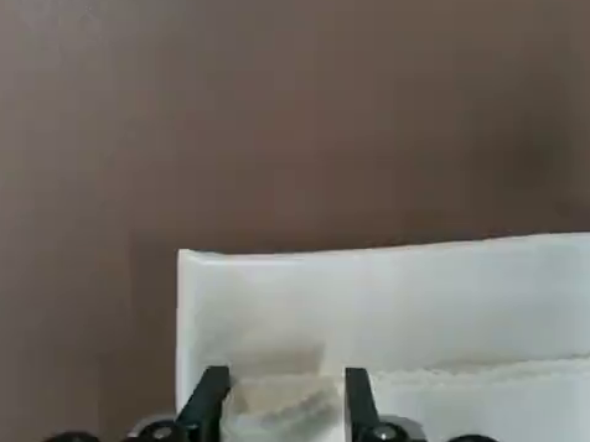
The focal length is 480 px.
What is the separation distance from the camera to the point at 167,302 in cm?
18.0

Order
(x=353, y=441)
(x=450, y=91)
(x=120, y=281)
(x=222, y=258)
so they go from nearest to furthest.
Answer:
(x=353, y=441), (x=222, y=258), (x=120, y=281), (x=450, y=91)

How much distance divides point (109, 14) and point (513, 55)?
169 mm

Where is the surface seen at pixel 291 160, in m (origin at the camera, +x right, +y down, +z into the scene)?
(-0.001, -0.024, 0.192)

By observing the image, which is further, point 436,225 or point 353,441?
point 436,225

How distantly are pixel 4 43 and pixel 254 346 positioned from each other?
0.147 m

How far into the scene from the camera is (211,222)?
0.185m

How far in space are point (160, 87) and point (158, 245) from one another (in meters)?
0.062

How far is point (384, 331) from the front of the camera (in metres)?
0.158

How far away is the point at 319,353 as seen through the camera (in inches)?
6.17

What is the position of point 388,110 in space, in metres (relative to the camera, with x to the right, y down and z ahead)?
(0.039, -0.046, 0.199)

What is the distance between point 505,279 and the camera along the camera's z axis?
0.525 ft

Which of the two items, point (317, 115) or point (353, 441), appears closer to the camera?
point (353, 441)

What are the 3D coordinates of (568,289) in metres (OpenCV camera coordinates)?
(0.094, 0.023, 0.161)

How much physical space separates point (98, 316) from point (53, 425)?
0.041m

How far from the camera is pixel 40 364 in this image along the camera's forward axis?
0.172 m

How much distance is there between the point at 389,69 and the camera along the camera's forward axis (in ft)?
0.661

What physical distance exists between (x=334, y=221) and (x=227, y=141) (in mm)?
52

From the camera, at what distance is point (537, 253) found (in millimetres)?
161

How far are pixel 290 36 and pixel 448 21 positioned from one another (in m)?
0.069

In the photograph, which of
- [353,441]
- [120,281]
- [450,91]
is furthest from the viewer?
[450,91]

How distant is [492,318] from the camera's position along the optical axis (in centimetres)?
15.9

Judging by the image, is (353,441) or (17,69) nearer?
(353,441)
